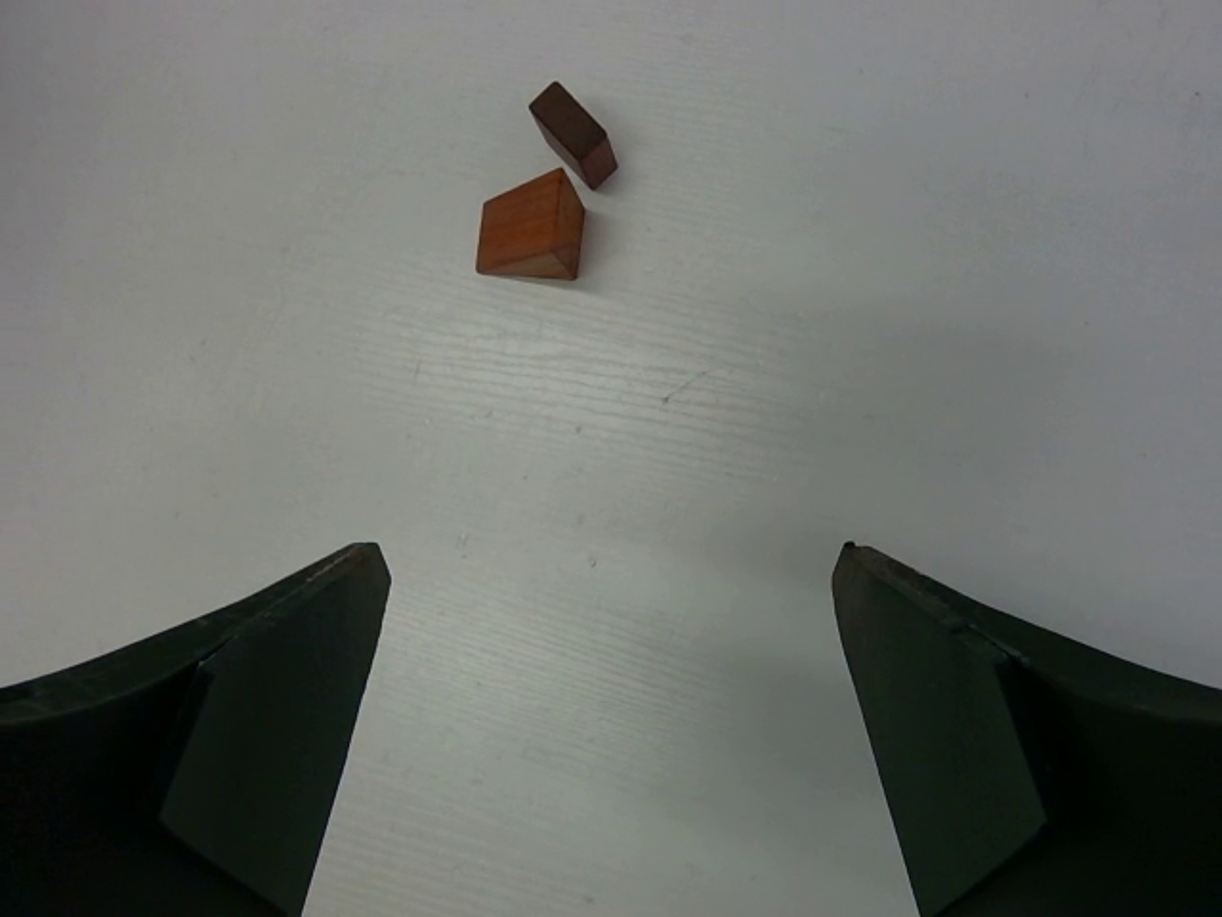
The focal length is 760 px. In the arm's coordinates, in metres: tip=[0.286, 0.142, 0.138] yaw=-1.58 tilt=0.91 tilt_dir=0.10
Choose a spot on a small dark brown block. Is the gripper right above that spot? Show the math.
Small dark brown block: at (575, 134)
Going straight down, the gripper lands at: (664, 527)
Gap right in the image ≈ -0.027 m
Gap up in the image ≈ 0.140 m
Image right, in the arm's axes = (cos(yaw), sin(yaw)) = (cos(-1.58), sin(-1.58)) = (-0.009, -1.000)
Image up, in the arm's axes = (-sin(yaw), cos(yaw)) = (1.000, -0.009)
Move = gap right × image right + gap up × image up = -0.027 × (-0.009, -1.000) + 0.140 × (1.000, -0.009) = (0.140, 0.026) m
Target = tip + move = (0.286, 0.142) + (0.140, 0.026) = (0.426, 0.168) m
Length of the move = √(0.140² + 0.026²) = 0.142 m
Lined up (within 0.02 m)? 0.142 ≥ 0.02, so no
